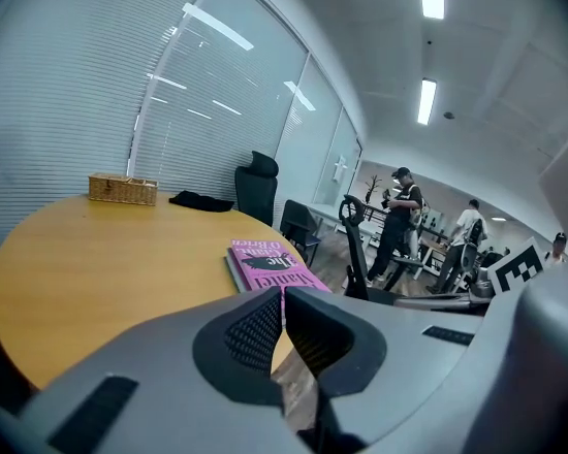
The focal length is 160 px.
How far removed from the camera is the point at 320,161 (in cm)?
204.4

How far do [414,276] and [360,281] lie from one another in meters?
3.201

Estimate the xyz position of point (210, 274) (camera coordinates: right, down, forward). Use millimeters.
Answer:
(-171, 115, 339)

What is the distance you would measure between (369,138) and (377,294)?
407.9 cm

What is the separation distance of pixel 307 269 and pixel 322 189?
2266 mm

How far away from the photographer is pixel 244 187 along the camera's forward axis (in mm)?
1040

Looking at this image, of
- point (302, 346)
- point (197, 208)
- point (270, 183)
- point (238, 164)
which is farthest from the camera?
point (270, 183)

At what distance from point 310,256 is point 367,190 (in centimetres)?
277.2

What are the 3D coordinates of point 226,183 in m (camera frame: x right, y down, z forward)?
(-0.428, -0.324, 1.089)

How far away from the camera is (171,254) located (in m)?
0.346

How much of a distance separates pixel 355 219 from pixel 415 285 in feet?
9.599

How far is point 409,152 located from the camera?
2.962m

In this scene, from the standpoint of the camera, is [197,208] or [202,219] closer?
[202,219]

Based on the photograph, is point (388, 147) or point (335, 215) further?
point (388, 147)

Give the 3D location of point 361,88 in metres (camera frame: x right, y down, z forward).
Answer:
(1.413, -2.431, 1.983)

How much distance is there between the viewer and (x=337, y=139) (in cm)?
219.0

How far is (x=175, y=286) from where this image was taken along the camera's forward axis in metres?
0.267

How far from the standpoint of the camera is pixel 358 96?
7.103 feet

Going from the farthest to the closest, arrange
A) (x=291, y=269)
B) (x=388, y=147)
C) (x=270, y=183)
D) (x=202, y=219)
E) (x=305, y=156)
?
(x=388, y=147) > (x=305, y=156) > (x=270, y=183) > (x=202, y=219) > (x=291, y=269)

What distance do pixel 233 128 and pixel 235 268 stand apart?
0.999 metres

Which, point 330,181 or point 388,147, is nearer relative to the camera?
point 330,181

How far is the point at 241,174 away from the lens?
0.999m

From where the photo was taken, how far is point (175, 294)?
0.819ft
